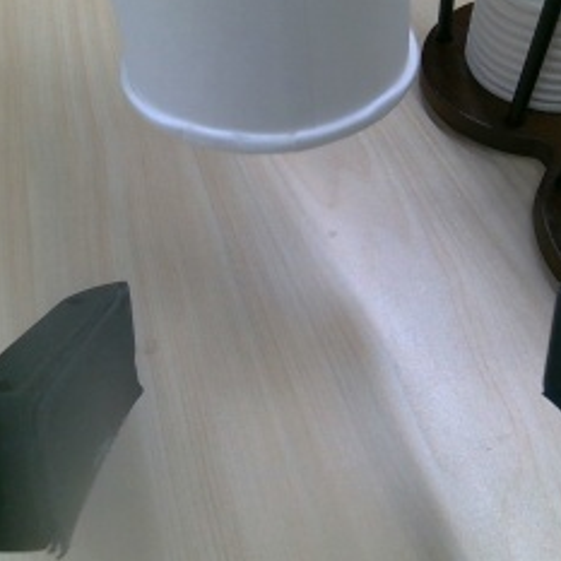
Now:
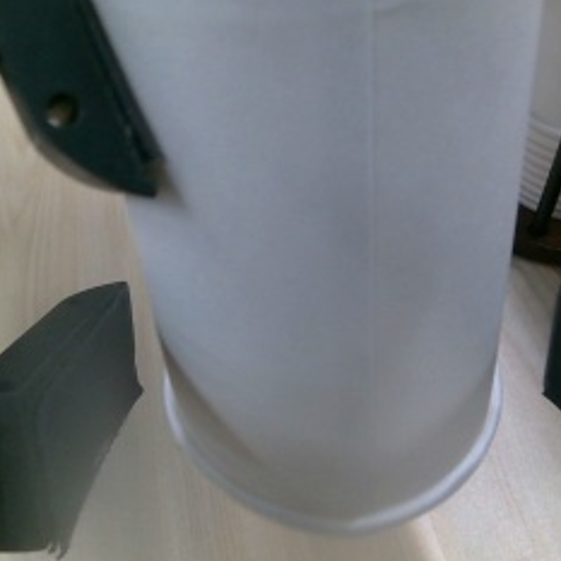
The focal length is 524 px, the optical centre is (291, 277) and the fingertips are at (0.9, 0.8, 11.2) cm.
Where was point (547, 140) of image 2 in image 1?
[525, 18]
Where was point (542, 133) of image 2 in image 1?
[519, 8]
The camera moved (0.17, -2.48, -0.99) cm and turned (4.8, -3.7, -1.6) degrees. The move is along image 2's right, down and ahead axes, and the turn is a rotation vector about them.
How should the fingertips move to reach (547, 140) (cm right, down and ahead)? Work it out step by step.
Same point in image 1: (525, 18)
Lens distortion: small
Without the rotation = (525, 18) rotated by (-4.8, 3.7, 1.6) degrees = (564, 70)
Parallax in y = 70 - 140 = -70 px
Pixels from centre = 70 - 277 = -207 px
Depth = (focal length * move down - pixels from centre * move ahead) / parallax = (524 * (-2.48) - (-207) * (-0.99)) / (-70) = (-1299.52 - 204.93) / (-70) = -1504.45 / (-70) = 21.5 cm
Right of the camera = (x - centre x) * depth / focal length = (547 - 291) * 21.5 / 524 = 10.5 cm
Down from the camera = (y - centre y) * depth / focal length = (140 - 277) * 21.5 / 524 = -5.6 cm
Offset = (right, down, depth) - fingertips = (10.5, -5.6, 21.5) - (0.9, 0.8, 11.2) = (9.6, -6.4, 10.3) cm
Is that point where the fingertips would close? no
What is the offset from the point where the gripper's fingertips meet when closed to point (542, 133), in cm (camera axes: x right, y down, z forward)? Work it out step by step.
Same point in image 1: (519, 8)
Lens distortion: small
Without the rotation = (519, 8) rotated by (-4.8, 3.7, 1.6) degrees = (558, 61)
Parallax in y = 61 - 133 = -72 px
Pixels from centre = 61 - 277 = -216 px
Depth = (focal length * move down - pixels from centre * move ahead) / parallax = (524 * (-2.48) - (-216) * (-0.99)) / (-72) = (-1299.52 - 213.84) / (-72) = -1513.36 / (-72) = 21.0 cm
Right of the camera = (x - centre x) * depth / focal length = (542 - 291) * 21.0 / 524 = 10.1 cm
Down from the camera = (y - centre y) * depth / focal length = (133 - 277) * 21.0 / 524 = -5.8 cm
Offset = (right, down, depth) - fingertips = (10.1, -5.8, 21.0) - (0.9, 0.8, 11.2) = (9.2, -6.6, 9.8) cm
Is that point where the fingertips would close? no
